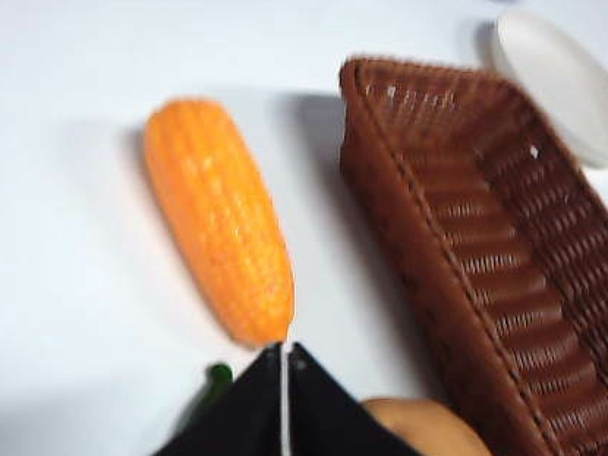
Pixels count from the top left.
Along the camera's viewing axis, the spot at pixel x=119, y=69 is 0.394m out.
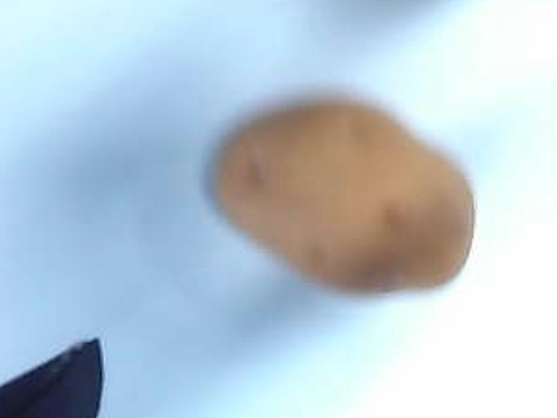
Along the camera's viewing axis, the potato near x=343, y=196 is 0.259m out.
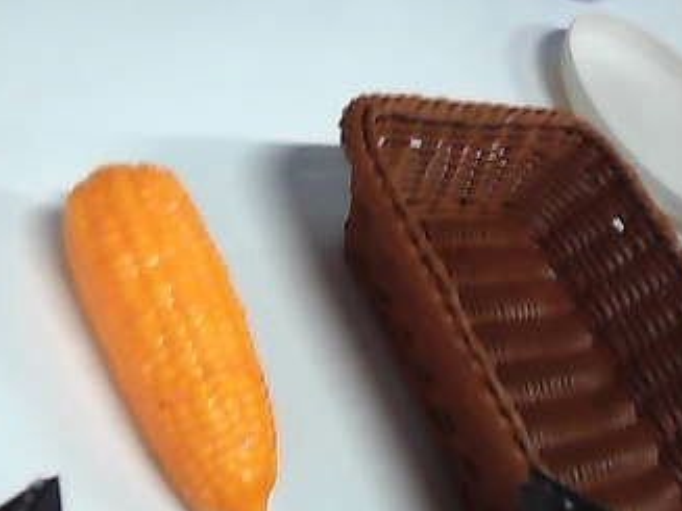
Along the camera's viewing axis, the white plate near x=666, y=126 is 0.735m out.
